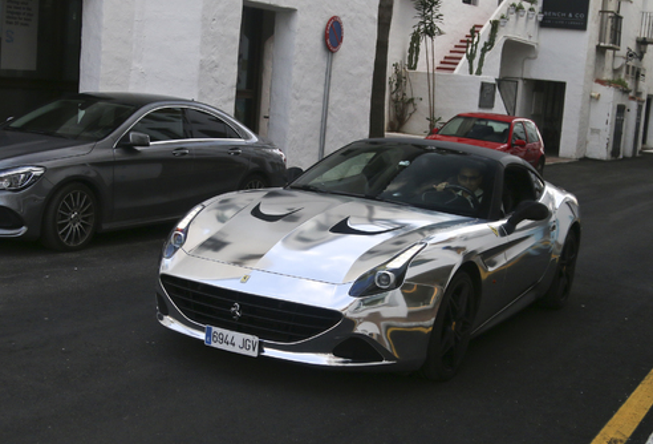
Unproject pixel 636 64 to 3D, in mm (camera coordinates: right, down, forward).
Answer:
(15193, -7711, 41730)

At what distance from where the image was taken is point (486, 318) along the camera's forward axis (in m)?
5.88

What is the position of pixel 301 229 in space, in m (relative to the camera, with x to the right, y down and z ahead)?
(-0.15, 0.04, 5.36)

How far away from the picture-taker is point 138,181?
9.02m

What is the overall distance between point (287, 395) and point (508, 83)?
102 ft

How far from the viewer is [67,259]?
8076 millimetres

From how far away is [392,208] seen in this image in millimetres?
5946

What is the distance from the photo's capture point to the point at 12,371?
4979mm

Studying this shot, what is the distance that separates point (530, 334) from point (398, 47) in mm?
21552

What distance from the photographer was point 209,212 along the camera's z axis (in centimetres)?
580

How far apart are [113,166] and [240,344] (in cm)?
433

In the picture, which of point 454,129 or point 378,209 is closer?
point 378,209

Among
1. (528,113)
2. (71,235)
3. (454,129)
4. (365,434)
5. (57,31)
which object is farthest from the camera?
(528,113)

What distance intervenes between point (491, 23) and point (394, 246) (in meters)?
26.8

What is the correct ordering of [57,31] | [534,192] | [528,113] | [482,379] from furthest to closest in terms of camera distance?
[528,113], [57,31], [534,192], [482,379]

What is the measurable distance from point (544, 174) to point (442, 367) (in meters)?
19.9

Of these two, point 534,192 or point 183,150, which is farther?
point 183,150

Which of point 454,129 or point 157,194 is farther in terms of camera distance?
point 454,129

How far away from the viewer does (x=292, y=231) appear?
5.32m

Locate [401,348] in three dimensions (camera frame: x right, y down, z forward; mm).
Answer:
(426, 720, 4925)

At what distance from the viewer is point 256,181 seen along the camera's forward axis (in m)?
10.7

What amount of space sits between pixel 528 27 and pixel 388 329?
3045cm

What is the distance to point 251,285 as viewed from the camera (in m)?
4.89
